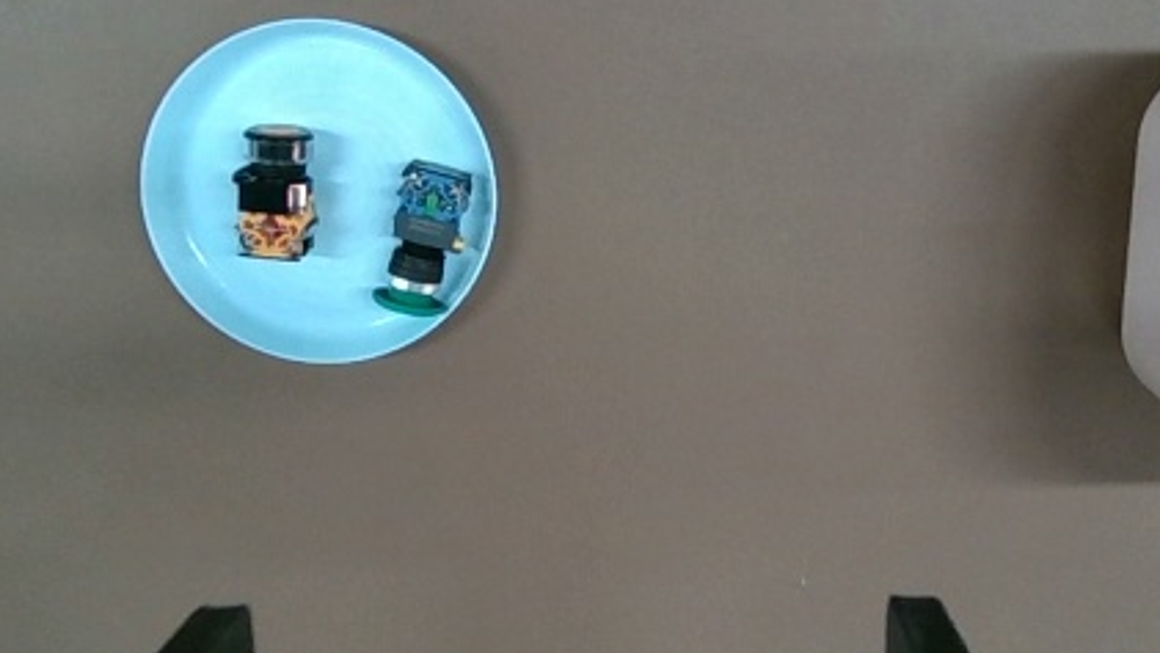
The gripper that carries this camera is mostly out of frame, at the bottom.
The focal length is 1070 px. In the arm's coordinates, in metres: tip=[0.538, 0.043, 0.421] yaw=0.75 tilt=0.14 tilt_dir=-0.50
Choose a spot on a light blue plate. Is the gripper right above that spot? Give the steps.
Light blue plate: pixel (381, 111)
Going straight down, the gripper lands at: (591, 162)
Gap right in the picture ≈ -0.112 m
Gap up in the picture ≈ 0.031 m
Picture right, in the arm's axes = (cos(yaw), sin(yaw)) = (cos(0.75), sin(0.75)) = (0.732, 0.682)
Picture up, in the arm's axes = (-sin(yaw), cos(yaw)) = (-0.682, 0.732)
Move = gap right × picture right + gap up × picture up = -0.112 × (0.732, 0.682) + 0.031 × (-0.682, 0.732) = (-0.103, -0.054) m
New position = tip + move = (0.538, 0.043) + (-0.103, -0.054) = (0.435, -0.011) m
Length of the move = √((-0.103)² + (-0.054)²) = 0.116 m
Lined up (within 0.02 m)? 0.116 ≥ 0.02, so no
